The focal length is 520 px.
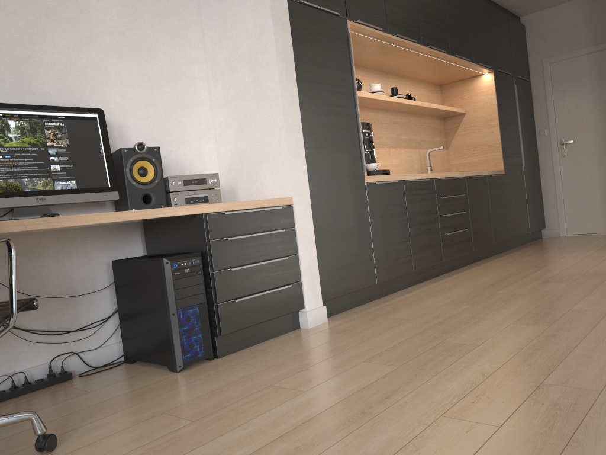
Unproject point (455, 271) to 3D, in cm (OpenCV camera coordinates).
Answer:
(131, 38, 449)

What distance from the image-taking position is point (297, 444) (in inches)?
59.2

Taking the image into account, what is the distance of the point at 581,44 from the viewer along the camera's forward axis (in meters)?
6.00

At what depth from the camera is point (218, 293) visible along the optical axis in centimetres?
252

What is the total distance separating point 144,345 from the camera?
8.31ft

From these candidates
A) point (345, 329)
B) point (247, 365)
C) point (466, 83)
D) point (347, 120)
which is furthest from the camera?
point (466, 83)

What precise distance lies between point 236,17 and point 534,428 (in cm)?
266

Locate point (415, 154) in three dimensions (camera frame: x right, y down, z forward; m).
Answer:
(1.13, -0.74, 5.30)

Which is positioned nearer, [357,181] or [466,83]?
[357,181]

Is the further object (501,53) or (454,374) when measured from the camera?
(501,53)

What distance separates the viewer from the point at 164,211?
7.61 ft

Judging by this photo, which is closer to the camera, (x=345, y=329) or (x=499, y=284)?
(x=345, y=329)

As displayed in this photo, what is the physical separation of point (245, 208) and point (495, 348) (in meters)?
1.34

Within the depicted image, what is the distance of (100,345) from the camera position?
2663 mm

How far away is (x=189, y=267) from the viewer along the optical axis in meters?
2.44

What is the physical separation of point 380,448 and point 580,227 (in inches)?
225

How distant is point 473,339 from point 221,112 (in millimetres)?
1988

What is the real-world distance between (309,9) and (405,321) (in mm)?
1940

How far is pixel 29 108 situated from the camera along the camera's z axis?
2.37 m

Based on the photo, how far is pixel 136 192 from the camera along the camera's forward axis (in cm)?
261

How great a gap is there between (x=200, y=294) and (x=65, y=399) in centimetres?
71

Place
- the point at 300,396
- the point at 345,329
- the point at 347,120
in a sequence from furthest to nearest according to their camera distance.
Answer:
the point at 347,120 → the point at 345,329 → the point at 300,396

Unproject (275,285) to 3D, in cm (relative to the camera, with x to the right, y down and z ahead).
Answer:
(-15, 31, 281)
